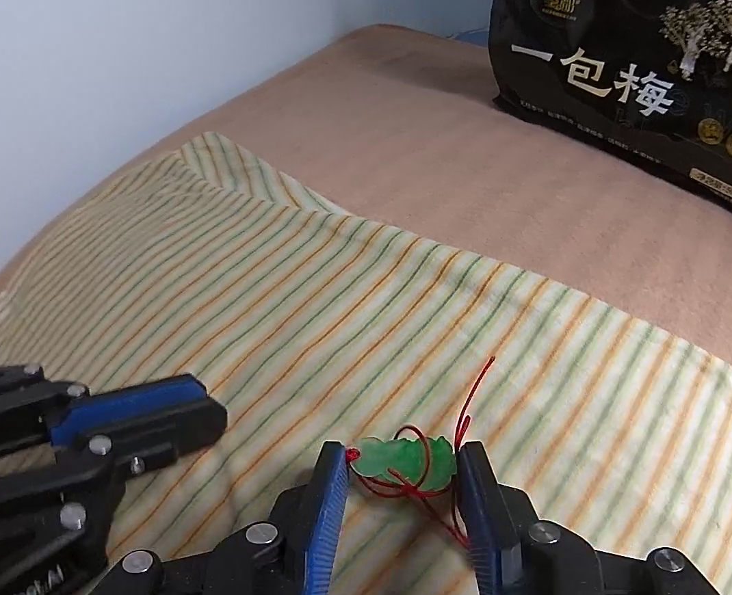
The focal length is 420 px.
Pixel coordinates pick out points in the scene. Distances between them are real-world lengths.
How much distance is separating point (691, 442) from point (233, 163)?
0.281 meters

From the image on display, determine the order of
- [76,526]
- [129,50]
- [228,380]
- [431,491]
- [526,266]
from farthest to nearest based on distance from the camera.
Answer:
[129,50] > [526,266] > [228,380] > [431,491] > [76,526]

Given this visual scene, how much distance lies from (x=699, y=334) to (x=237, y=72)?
0.409 metres

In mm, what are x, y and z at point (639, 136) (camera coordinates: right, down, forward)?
(166, -106, 208)

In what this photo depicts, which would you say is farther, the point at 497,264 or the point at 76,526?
the point at 497,264

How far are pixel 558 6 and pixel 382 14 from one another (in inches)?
11.35

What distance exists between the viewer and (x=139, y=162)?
0.968 ft

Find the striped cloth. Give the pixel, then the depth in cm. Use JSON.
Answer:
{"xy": [616, 384], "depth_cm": 12.7}

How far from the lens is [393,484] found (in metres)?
0.111

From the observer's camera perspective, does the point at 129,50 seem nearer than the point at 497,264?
No

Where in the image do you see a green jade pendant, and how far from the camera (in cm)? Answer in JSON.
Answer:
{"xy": [407, 459], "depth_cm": 11.1}

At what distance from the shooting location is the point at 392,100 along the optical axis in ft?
0.975

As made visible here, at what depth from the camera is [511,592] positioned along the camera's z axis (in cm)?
5.9

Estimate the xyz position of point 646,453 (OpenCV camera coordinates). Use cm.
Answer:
(9.2, 4.9, 10.9)

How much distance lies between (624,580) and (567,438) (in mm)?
65

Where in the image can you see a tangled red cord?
(466,401)

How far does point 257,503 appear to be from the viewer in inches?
4.66

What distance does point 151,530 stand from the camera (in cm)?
11.5

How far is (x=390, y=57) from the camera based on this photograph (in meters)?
0.368

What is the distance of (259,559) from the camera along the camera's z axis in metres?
0.067
